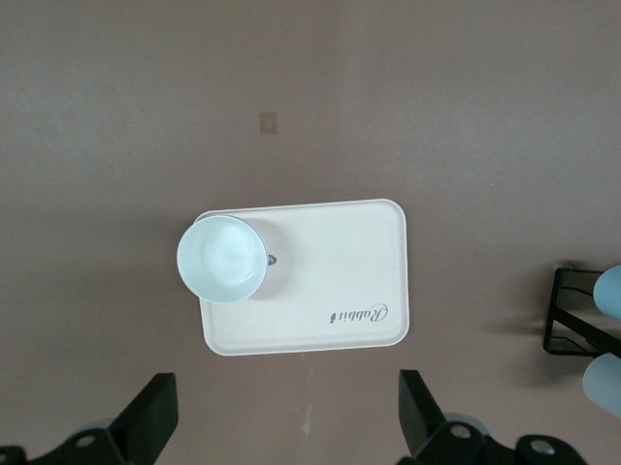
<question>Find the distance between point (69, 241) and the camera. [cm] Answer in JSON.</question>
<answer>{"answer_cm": 55.7}</answer>
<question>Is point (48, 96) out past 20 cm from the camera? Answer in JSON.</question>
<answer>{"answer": true}</answer>
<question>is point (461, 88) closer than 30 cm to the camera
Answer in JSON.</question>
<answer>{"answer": false}</answer>
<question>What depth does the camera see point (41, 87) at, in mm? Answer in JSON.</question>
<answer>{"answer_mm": 524}</answer>
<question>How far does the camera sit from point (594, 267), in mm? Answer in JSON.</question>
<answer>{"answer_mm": 548}</answer>
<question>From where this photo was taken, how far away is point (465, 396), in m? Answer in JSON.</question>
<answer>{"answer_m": 0.582}</answer>
